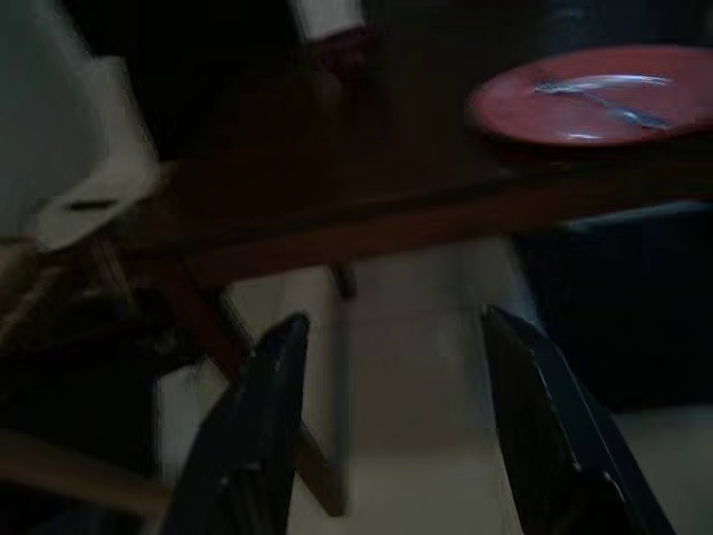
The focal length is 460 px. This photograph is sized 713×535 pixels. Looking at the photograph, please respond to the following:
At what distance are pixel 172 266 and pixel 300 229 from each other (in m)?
0.135

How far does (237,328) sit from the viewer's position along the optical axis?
50.8 cm

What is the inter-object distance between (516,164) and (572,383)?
28.3 cm

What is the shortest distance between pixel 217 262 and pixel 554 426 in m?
0.372

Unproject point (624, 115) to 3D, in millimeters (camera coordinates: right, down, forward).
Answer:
(183, -105, 313)

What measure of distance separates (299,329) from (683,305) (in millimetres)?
1037

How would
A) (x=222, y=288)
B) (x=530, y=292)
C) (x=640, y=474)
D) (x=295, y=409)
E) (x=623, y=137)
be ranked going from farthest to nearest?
(x=530, y=292), (x=222, y=288), (x=623, y=137), (x=295, y=409), (x=640, y=474)

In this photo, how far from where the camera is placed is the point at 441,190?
33.7 cm

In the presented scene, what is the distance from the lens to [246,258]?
1.303 feet

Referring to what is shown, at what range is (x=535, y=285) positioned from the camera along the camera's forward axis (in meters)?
1.073

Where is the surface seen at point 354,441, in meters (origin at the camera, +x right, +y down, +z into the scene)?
(-0.010, 0.361, 0.938)

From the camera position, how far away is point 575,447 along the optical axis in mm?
66

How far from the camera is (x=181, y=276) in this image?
0.421 metres

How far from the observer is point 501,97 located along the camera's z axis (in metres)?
0.376

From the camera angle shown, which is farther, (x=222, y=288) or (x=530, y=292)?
(x=530, y=292)

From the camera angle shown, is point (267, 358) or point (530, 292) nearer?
point (267, 358)

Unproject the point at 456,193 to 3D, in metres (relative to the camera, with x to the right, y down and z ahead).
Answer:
(0.072, -0.055, 0.337)

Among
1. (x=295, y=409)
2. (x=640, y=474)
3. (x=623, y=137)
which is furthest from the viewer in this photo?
(x=623, y=137)

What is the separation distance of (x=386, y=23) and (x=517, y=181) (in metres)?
0.583

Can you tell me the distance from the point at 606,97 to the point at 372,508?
30.22 inches

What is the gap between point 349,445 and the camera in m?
0.939

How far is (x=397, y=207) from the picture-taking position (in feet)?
1.138
